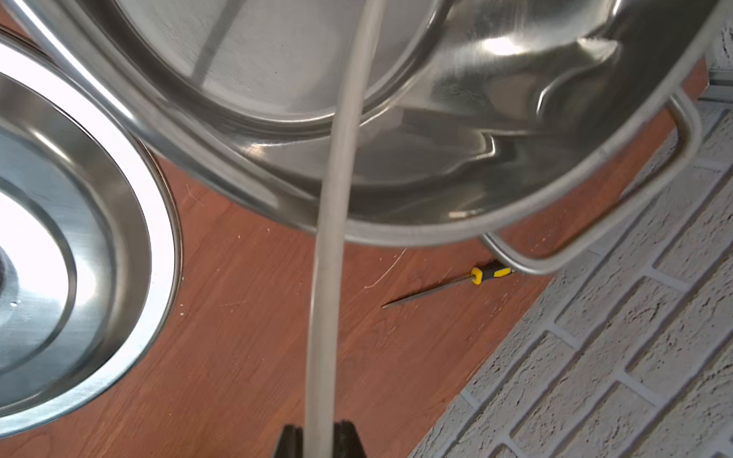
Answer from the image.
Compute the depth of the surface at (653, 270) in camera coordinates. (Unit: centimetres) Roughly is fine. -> About 49 cm
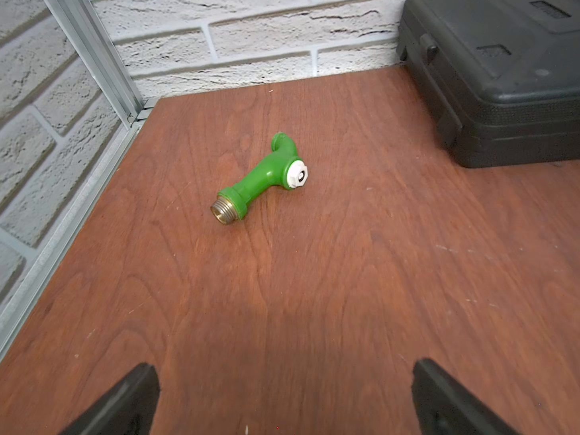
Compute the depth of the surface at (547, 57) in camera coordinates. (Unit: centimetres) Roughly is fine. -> About 20 cm
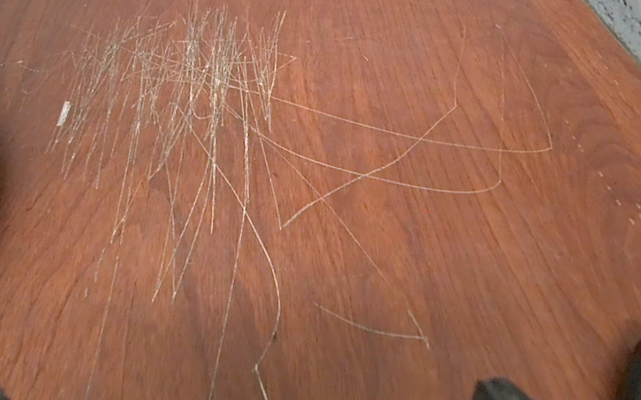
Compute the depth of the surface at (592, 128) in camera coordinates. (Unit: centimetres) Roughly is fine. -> About 28 cm
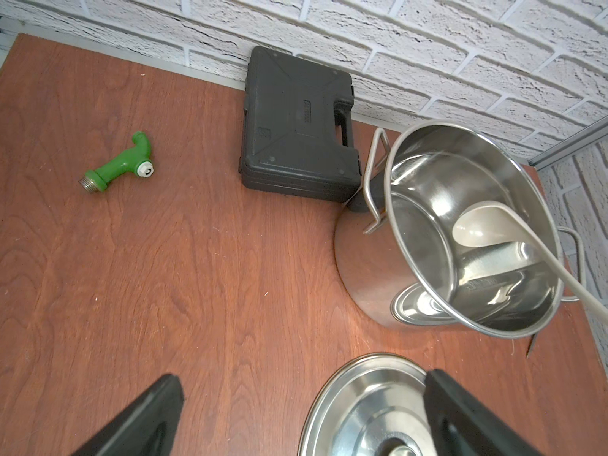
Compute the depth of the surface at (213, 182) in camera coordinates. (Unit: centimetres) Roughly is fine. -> About 40 cm
